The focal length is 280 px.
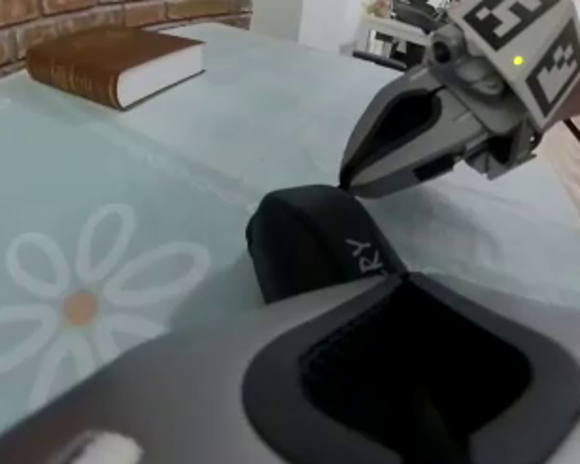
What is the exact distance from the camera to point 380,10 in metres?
1.350

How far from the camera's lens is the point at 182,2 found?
63.6cm

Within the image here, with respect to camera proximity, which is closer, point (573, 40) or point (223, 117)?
point (573, 40)

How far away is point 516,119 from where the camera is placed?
12.9 centimetres

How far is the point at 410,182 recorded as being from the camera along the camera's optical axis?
0.604 feet

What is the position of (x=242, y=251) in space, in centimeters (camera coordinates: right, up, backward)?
(-3.1, -1.3, -20.1)

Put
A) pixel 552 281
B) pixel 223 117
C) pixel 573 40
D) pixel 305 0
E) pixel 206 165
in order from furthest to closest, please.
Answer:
pixel 305 0, pixel 223 117, pixel 206 165, pixel 552 281, pixel 573 40

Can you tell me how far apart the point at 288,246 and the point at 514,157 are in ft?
0.560

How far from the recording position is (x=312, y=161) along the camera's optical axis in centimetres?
27.3

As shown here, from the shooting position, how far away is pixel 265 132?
30.4 cm

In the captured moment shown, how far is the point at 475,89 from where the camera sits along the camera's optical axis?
14.2 cm

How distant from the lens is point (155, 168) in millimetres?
251

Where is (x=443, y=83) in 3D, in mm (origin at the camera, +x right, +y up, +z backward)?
(107, 105, -165)

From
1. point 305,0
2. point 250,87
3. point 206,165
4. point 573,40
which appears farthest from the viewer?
point 305,0

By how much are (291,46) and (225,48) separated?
16.4 centimetres

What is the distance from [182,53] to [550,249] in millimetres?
494

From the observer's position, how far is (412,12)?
1.354 m

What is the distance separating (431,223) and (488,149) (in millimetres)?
79

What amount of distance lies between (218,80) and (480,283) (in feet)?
1.374

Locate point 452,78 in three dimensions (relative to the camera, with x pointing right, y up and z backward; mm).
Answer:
(109, 105, -155)

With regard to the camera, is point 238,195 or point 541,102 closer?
point 541,102

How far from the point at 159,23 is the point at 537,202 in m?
0.884
